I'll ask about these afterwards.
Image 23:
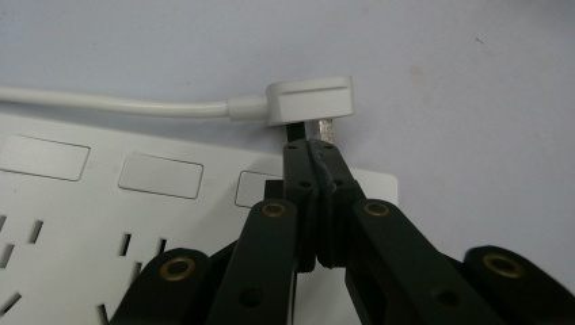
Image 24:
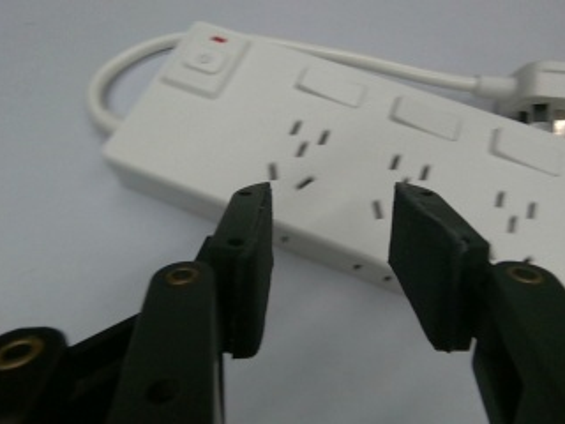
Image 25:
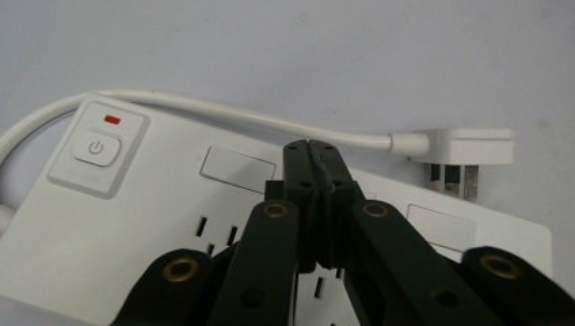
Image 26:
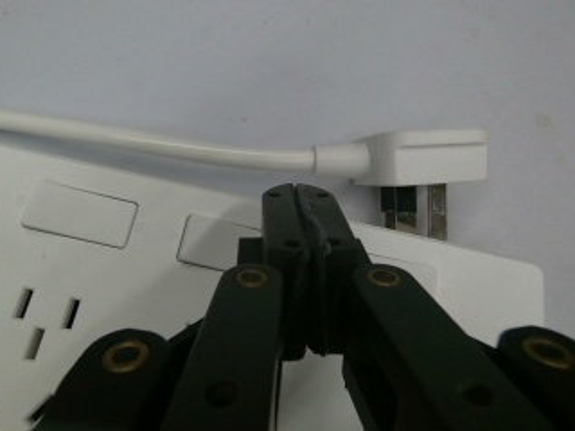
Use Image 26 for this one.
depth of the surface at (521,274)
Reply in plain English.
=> Its depth is about 121mm.
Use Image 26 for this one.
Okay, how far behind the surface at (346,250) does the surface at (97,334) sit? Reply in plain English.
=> by 20mm
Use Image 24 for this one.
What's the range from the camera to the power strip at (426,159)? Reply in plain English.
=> Somewhere near 156mm.
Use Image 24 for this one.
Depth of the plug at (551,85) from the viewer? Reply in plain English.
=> 161mm, roughly.
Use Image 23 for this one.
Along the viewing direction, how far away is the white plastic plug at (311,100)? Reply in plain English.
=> Looks like 118mm.
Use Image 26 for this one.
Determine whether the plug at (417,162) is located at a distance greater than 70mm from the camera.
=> yes
